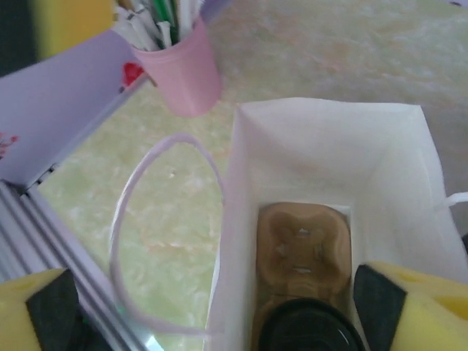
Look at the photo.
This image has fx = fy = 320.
In the camera image, which side of the takeout coffee located at (314, 336), right or left, is the one nearer the gripper? Return JSON.
Answer:
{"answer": "left"}
From the camera's point of view, which way should the gripper move to get away from the takeout coffee located at (314, 336), right or left? Return JSON.
Answer:
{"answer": "left"}
